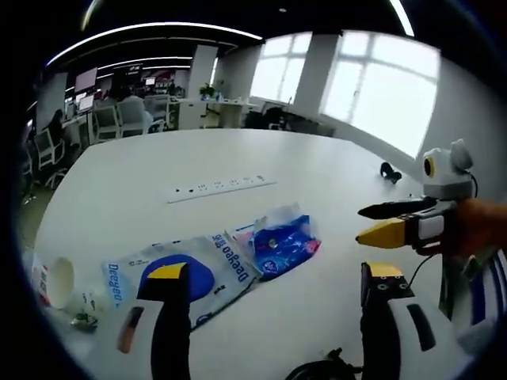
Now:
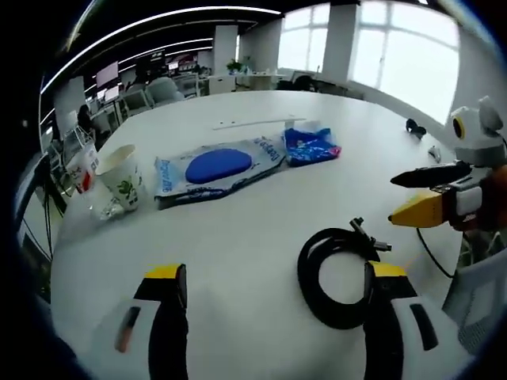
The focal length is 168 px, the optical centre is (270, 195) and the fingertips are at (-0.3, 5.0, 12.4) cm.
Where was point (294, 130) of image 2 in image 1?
[266, 230]
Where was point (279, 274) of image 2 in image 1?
out of view
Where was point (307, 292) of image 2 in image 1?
out of view
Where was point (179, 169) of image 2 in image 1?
[130, 282]
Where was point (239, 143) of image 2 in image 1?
[198, 243]
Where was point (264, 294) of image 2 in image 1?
out of view
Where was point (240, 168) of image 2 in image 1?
[201, 292]
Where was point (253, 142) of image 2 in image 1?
[214, 244]
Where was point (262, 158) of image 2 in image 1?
[227, 276]
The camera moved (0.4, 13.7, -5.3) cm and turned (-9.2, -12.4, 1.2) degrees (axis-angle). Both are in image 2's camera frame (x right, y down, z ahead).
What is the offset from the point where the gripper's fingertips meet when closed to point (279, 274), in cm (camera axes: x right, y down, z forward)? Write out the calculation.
In image 1: out of view, so can't triangulate
Depth: about 15.3 cm
Right of the camera: about 0.9 cm
Down from the camera: about 7.8 cm
Offset = (right, down, depth) - fingertips = (0.9, 7.8, 15.3) - (-0.3, 5.0, 12.4) = (1.2, 2.8, 2.9) cm
Would the fingertips close on that exact spot? no
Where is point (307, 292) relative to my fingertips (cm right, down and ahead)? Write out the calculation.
In image 1: out of view, so can't triangulate
Depth: about 13.3 cm
Right of the camera: about 3.5 cm
Down from the camera: about 8.9 cm
Offset = (right, down, depth) - fingertips = (3.5, 8.9, 13.3) - (-0.3, 5.0, 12.4) = (3.8, 3.9, 0.9) cm
Would the fingertips close on that exact spot? no
